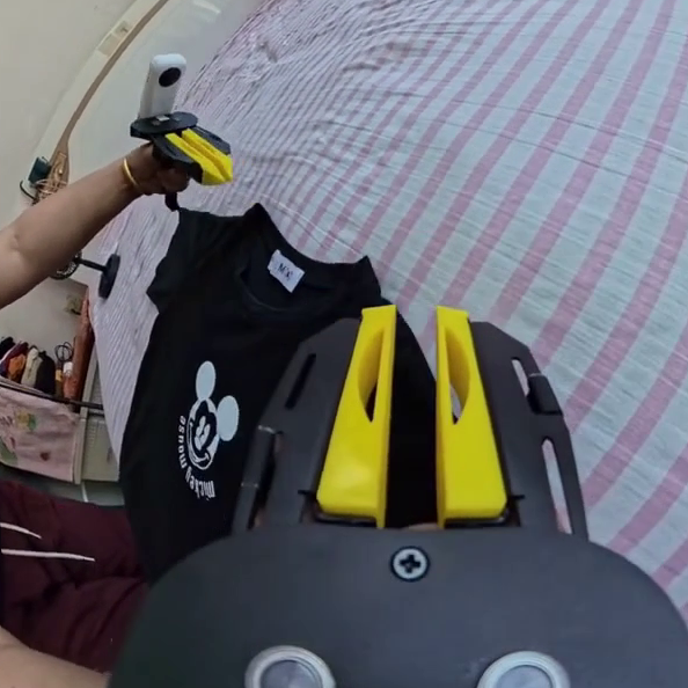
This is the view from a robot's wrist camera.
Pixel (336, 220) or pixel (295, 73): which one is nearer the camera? Pixel (336, 220).
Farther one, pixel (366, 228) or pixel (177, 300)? Pixel (177, 300).
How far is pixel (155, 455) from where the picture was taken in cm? 48.2 cm.
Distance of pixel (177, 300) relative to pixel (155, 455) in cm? 25.5 cm.
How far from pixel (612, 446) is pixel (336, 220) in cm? 28.2 cm.
